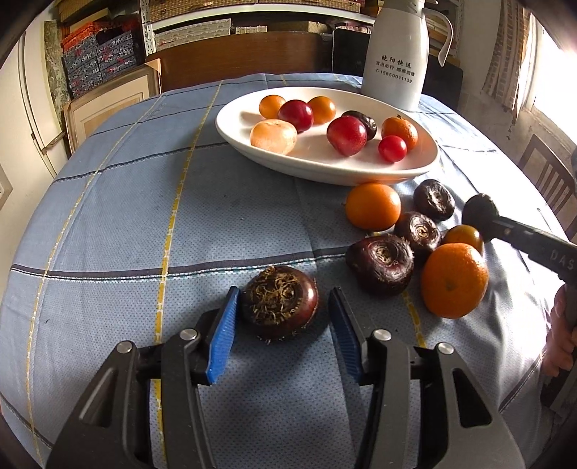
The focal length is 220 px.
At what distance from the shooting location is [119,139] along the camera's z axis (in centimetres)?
27.5

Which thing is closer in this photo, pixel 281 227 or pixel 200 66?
pixel 281 227

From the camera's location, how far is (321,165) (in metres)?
0.14

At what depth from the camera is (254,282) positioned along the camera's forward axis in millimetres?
113

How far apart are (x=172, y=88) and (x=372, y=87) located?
0.99 m

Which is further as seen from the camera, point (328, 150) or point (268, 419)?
point (328, 150)

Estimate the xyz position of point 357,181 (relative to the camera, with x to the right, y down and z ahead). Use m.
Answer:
(0.050, -0.039, 0.155)

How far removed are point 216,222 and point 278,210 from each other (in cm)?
4.9

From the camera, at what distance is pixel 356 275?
0.12 metres

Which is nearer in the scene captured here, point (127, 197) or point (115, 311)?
point (115, 311)

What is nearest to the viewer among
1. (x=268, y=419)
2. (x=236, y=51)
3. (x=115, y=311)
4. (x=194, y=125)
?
(x=268, y=419)

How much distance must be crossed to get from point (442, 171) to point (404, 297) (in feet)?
0.67

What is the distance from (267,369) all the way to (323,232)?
10.0 centimetres

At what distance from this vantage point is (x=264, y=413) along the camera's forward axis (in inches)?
3.36

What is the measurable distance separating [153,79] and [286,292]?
119.3cm

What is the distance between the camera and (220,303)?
0.12 meters

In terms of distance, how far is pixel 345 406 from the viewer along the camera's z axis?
8.7cm

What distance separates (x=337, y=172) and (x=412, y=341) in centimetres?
12.1

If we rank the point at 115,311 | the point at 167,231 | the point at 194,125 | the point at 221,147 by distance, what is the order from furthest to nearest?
the point at 194,125
the point at 221,147
the point at 167,231
the point at 115,311

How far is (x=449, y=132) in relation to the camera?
337 mm

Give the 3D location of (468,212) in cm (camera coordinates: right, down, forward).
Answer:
(15.2, -1.9, 14.2)

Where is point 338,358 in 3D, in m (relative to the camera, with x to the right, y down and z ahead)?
(0.028, 0.067, 0.105)

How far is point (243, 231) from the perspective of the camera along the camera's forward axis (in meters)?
0.16
